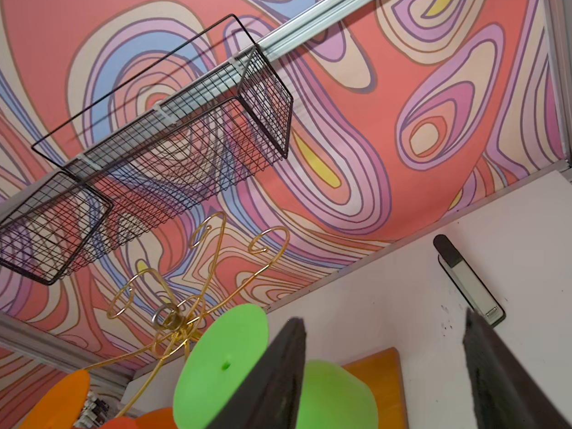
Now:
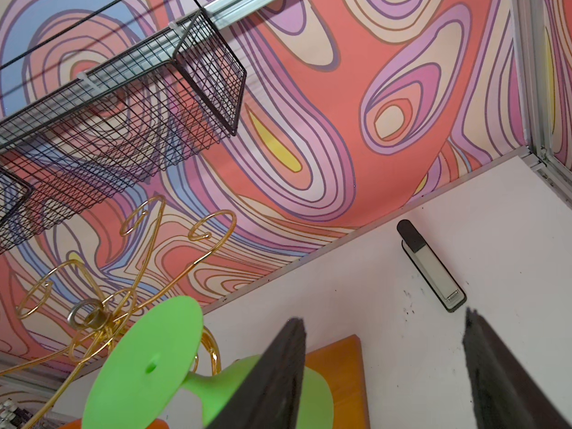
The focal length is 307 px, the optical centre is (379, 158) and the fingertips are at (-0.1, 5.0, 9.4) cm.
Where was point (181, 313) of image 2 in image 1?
[249, 319]
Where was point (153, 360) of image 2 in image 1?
[227, 359]
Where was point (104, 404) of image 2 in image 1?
[188, 396]
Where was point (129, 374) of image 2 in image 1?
[208, 370]
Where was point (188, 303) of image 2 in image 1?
[255, 310]
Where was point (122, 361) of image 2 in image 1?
[201, 359]
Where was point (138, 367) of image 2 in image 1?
[215, 365]
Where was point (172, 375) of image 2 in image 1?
[241, 372]
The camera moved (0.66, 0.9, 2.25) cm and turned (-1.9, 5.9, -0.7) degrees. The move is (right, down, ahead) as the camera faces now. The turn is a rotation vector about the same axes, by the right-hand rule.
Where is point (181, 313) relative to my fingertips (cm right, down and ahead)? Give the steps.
In image 1: (249, 319)
Lens distortion: small
Corrected for the turn = (249, 319) rotated by (1.9, -5.9, 0.7) degrees = (211, 312)
Disparity in x = 211 - 181 = 30 px
Pixels from centre = 211 - 379 = -168 px
Depth = (focal length * move right - pixels from centre * move ahead) / disparity = (307 * 0.66 - (-168) * 2.25) / 30 = (202.62 - (-378)) / 30 = 580.62 / 30 = 19.4 cm
Right of the camera ~ -12.5 cm
Down from the camera ~ 9.2 cm
Offset = (right, down, depth) - fingertips = (-12.5, 9.2, 19.4) - (-0.1, 5.0, 9.4) = (-12.4, 4.2, 10.0) cm
Between the fingers? no
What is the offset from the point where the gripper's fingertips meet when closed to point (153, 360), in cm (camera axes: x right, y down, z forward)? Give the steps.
In image 1: (227, 359)
Lens distortion: small
Corrected for the turn = (227, 359) rotated by (1.9, -5.9, 0.7) degrees = (187, 354)
Disparity in x = 187 - 153 = 34 px
Pixels from centre = 187 - 379 = -192 px
Depth = (focal length * move right - pixels from centre * move ahead) / disparity = (307 * 0.66 - (-192) * 2.25) / 34 = (202.62 - (-432)) / 34 = 634.62 / 34 = 18.7 cm
Right of the camera ~ -13.8 cm
Down from the camera ~ 11.6 cm
Offset = (right, down, depth) - fingertips = (-13.8, 11.6, 18.7) - (-0.1, 5.0, 9.4) = (-13.7, 6.6, 9.3) cm
Between the fingers? no
